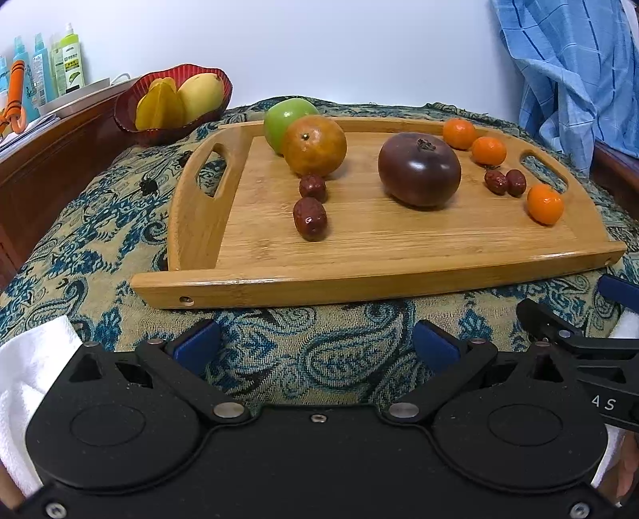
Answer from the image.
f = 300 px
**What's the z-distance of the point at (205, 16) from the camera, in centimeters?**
Approx. 48.9 centimeters

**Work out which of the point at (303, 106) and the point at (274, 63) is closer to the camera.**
The point at (303, 106)

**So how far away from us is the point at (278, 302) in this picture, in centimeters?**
Approx. 15.6 centimeters

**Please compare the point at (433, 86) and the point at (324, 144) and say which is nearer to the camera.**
The point at (324, 144)

